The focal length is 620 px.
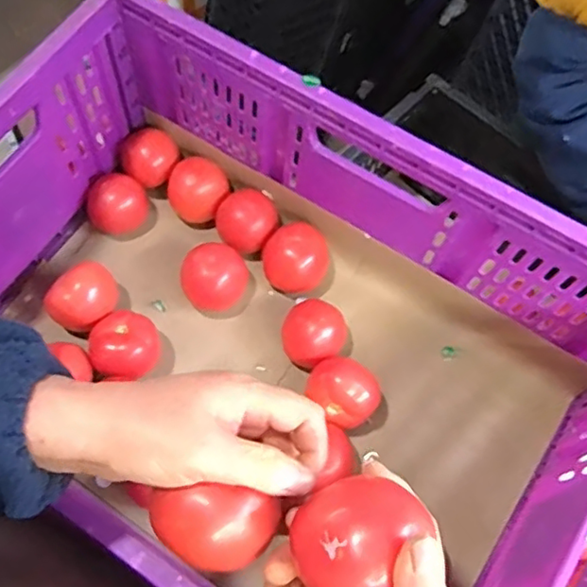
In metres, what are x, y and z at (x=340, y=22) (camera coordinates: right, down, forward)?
(0.099, -0.597, 1.449)

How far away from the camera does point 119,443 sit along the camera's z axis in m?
0.283

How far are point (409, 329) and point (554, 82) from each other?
0.290 metres

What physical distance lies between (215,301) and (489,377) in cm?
30.1

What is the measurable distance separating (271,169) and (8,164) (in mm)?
258

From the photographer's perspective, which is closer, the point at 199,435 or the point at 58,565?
the point at 199,435

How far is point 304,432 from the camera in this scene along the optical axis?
12.51 inches

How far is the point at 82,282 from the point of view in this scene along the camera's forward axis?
2.029ft

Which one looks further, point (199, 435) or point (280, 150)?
point (280, 150)

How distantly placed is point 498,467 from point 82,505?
0.423m

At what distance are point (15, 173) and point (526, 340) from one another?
1.774ft

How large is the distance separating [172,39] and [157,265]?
0.236m

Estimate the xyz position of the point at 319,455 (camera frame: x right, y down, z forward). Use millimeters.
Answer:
(13, 85, 318)

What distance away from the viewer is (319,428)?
318mm

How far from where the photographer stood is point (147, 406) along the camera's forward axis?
291 mm

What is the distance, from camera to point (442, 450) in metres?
0.635

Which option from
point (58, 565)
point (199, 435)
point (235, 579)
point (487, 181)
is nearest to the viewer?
point (199, 435)

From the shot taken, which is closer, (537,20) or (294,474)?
(294,474)

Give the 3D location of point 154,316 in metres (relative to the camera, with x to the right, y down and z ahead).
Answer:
(-0.154, 0.027, 0.669)

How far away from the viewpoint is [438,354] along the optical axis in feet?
2.233

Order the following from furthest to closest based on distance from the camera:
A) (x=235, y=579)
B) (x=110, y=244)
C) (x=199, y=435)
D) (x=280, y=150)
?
(x=110, y=244) > (x=280, y=150) > (x=235, y=579) > (x=199, y=435)

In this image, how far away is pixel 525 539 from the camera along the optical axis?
0.545 meters

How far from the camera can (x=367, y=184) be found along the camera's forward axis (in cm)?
59.2
